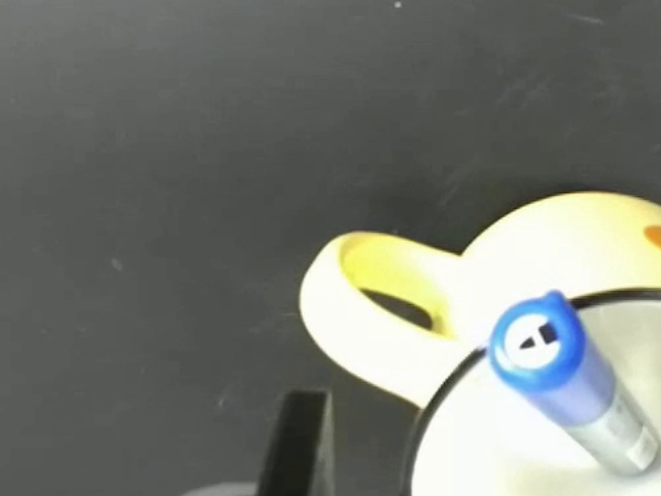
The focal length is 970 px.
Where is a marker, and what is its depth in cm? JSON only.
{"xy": [564, 376], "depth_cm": 16.6}
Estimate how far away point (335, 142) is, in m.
0.263
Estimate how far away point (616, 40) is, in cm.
24.9
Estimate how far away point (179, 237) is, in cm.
27.7
